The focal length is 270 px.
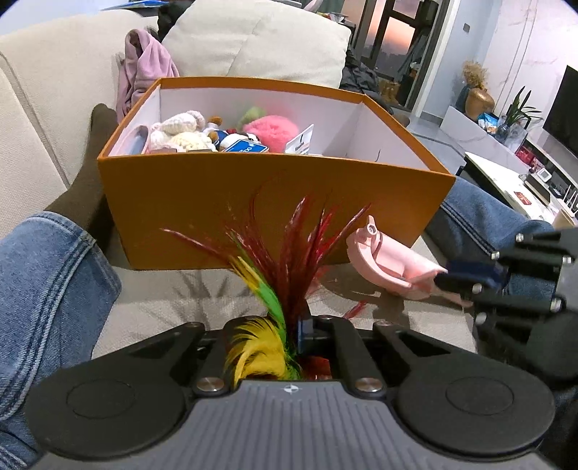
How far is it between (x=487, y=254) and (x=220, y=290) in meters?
0.289

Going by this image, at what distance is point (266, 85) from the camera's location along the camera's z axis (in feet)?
1.006

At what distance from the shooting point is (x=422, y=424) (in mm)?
42

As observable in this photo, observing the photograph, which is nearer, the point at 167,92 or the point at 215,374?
the point at 215,374

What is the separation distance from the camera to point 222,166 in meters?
0.161

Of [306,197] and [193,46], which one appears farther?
[193,46]

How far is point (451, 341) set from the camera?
231 millimetres

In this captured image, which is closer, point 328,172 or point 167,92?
point 328,172

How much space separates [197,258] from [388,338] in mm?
180

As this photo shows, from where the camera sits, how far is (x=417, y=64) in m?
2.411

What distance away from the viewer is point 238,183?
0.173 meters

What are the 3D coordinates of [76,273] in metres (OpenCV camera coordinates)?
(-0.154, 0.023, 0.147)

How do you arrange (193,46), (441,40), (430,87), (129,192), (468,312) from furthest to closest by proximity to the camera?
(430,87) → (441,40) → (193,46) → (468,312) → (129,192)

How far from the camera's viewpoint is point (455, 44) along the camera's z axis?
1781 millimetres

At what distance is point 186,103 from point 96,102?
0.649 ft

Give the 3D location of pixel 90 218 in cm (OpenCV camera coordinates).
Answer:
(-18.9, -2.2, 20.2)

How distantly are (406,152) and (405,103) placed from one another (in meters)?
2.975

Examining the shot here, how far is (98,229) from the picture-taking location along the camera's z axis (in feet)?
0.700

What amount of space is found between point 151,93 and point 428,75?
2.915m

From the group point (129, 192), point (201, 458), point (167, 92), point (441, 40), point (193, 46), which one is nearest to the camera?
point (201, 458)

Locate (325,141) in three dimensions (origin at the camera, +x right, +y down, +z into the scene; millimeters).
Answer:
(53, -154, 390)

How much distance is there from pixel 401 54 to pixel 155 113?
3.987m

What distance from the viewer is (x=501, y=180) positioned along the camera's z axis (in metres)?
0.653
